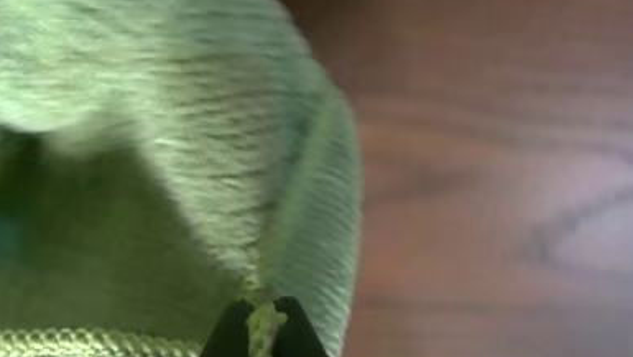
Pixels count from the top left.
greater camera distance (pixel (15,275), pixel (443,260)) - Pixel (443,260).
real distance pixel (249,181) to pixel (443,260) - 120 mm.
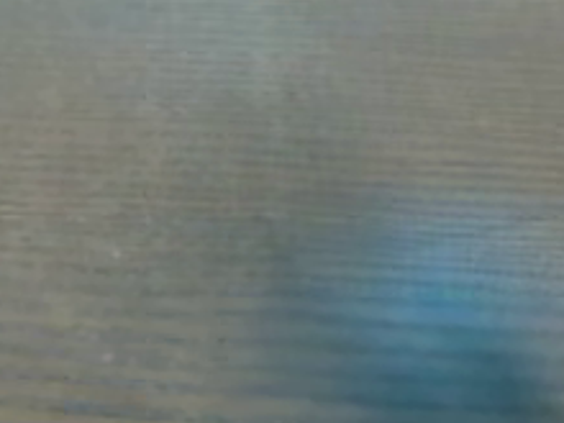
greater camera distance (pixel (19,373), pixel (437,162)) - Pixel (437,162).
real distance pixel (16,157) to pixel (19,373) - 68 mm.
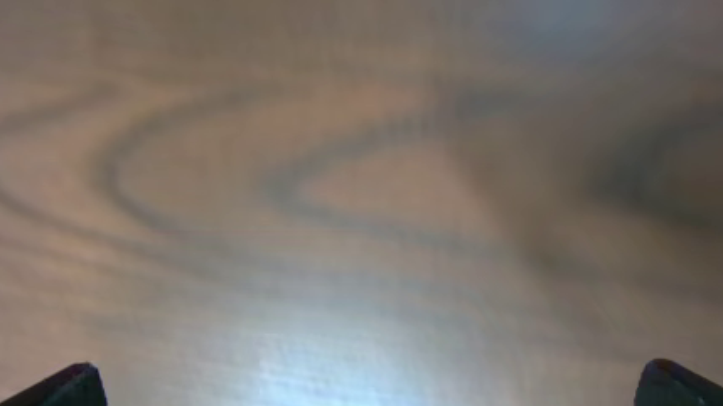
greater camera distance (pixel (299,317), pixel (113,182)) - Pixel (113,182).
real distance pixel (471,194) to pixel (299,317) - 88 mm.
